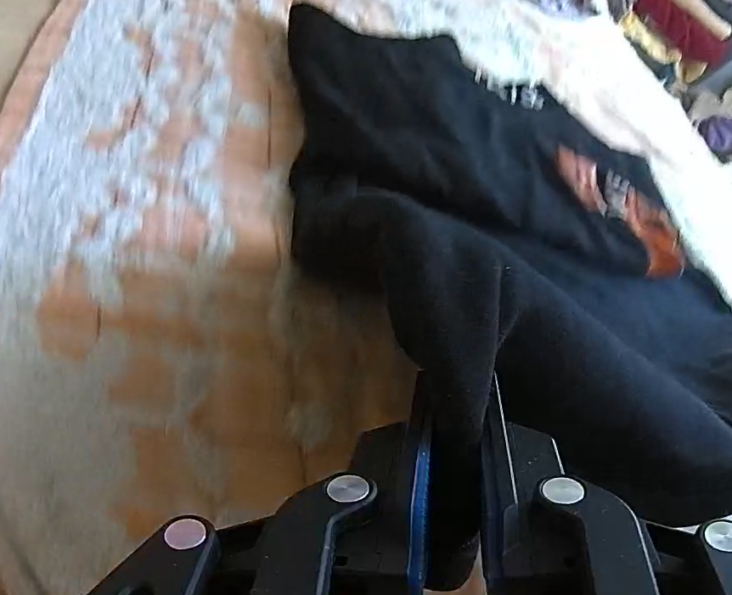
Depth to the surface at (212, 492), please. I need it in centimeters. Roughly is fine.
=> 17
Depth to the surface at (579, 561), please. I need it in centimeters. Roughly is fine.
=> 6
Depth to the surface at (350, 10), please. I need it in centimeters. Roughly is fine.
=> 43
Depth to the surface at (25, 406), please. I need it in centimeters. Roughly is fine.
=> 15
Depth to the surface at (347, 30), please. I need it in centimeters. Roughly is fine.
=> 34
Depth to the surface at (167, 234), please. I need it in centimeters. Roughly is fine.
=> 21
